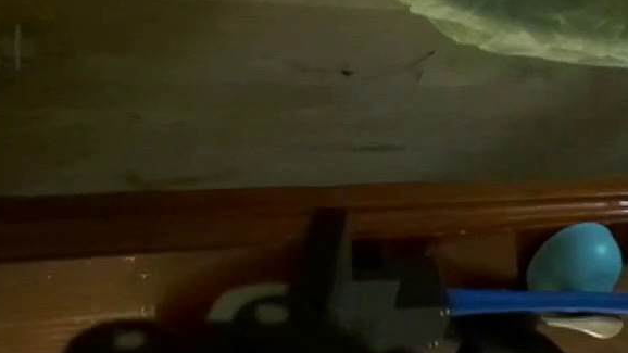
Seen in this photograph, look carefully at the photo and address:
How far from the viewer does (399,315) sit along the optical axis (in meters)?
0.490

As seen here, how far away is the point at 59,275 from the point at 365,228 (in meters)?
0.180

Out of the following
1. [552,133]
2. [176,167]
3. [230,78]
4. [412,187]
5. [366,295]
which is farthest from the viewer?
[552,133]

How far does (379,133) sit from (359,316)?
0.720ft

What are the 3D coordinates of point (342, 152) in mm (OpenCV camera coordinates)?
(25, -20, 673)

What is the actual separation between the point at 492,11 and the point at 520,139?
40.0 centimetres

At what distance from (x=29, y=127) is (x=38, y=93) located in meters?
0.030

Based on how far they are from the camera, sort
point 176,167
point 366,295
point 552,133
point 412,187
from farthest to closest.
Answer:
1. point 552,133
2. point 176,167
3. point 412,187
4. point 366,295

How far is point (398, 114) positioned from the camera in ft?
2.153

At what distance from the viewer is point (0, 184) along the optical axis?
2.009 ft

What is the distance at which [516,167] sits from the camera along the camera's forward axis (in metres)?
0.735

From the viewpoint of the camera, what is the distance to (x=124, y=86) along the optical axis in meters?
0.579

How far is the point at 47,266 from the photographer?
0.464m

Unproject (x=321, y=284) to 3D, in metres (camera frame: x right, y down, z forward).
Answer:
(0.001, 0.017, 0.128)

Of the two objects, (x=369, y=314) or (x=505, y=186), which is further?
(x=505, y=186)

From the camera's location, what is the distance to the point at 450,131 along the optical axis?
68.4 cm

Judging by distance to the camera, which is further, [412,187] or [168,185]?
[168,185]

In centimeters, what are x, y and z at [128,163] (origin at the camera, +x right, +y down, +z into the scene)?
(-13.9, -1.0, 62.8)

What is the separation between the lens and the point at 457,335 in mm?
566

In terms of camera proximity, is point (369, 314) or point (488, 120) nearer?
point (369, 314)

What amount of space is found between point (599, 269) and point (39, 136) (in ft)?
1.343

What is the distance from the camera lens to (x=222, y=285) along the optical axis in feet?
1.670

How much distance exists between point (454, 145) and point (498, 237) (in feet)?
0.535
